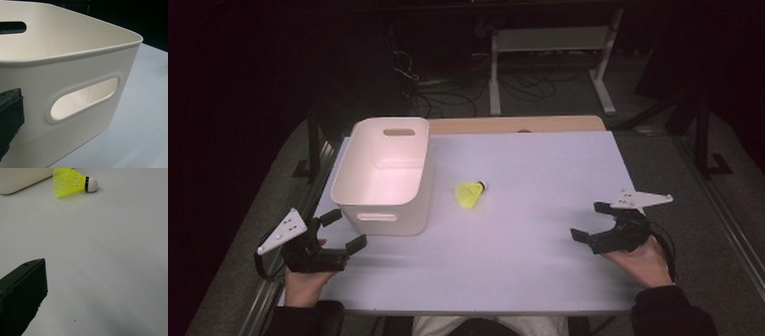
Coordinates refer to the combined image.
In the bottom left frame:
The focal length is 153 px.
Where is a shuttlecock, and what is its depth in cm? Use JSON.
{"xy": [73, 182], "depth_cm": 28.9}
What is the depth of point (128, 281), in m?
0.165
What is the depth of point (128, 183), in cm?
31.3
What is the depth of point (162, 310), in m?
0.141
